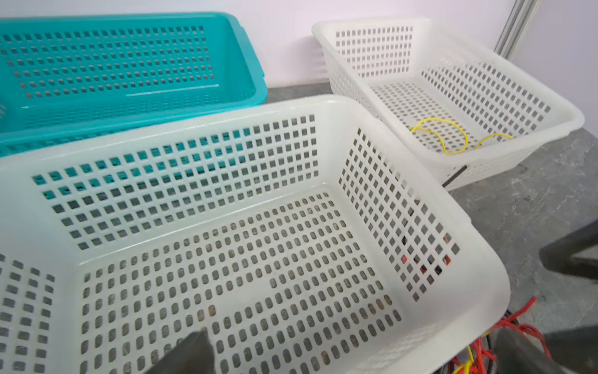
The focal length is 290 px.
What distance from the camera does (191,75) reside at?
520mm

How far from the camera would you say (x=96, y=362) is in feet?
0.871

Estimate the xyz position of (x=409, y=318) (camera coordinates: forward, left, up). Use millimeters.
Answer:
(270, -108, -119)

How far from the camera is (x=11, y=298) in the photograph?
0.257 meters

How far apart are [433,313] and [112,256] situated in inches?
12.41

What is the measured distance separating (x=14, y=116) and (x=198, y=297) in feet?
1.266

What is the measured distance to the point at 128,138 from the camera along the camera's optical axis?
28.8 centimetres

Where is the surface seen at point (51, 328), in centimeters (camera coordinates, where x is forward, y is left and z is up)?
(27.4, 19.5, -10.6)

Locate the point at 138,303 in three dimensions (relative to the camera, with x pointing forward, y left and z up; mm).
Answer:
(297, 143, -100)

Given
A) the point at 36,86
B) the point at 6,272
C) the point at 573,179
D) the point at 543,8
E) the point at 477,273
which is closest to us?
the point at 477,273

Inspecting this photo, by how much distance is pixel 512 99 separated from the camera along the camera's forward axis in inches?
15.54

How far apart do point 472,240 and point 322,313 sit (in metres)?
0.151

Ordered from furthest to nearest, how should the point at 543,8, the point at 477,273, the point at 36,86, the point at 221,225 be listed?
the point at 543,8, the point at 36,86, the point at 221,225, the point at 477,273

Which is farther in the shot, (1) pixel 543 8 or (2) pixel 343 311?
(1) pixel 543 8

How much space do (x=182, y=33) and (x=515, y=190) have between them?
1.805 ft

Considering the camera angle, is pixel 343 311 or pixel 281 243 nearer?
pixel 343 311

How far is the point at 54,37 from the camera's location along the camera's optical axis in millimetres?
454

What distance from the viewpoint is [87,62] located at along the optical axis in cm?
47.8

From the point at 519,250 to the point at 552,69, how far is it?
1.621ft

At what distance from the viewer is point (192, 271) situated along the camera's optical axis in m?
0.315

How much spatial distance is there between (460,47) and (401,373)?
19.91 inches

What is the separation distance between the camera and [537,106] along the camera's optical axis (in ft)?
1.192

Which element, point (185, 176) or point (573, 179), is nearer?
point (185, 176)
